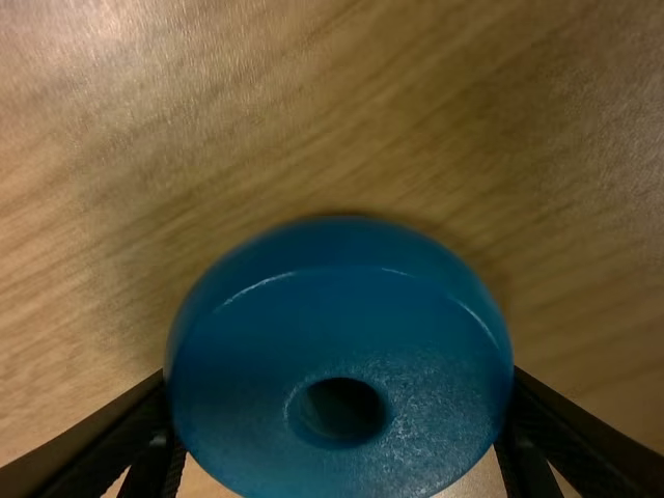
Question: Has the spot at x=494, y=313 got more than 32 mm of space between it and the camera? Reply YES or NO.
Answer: YES.

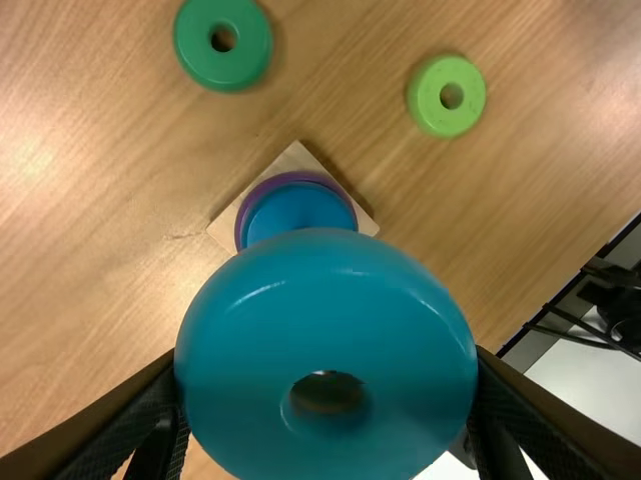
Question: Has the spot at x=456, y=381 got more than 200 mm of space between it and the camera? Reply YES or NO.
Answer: NO.

